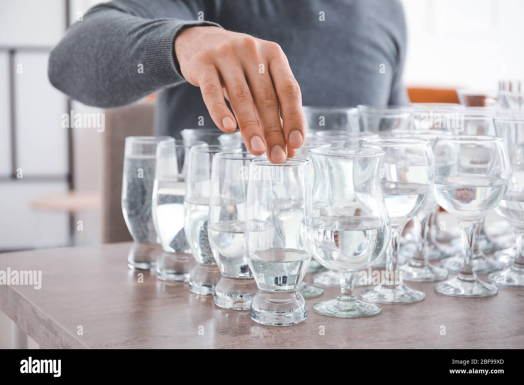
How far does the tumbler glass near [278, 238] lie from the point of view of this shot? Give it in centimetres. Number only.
79.0
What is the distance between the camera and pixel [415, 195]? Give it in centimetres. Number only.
85.8
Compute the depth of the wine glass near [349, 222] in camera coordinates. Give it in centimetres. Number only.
80.9
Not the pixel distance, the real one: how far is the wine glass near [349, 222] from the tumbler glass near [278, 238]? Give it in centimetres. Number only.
6.6
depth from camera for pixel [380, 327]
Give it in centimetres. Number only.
80.2
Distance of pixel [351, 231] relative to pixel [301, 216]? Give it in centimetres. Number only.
4.8
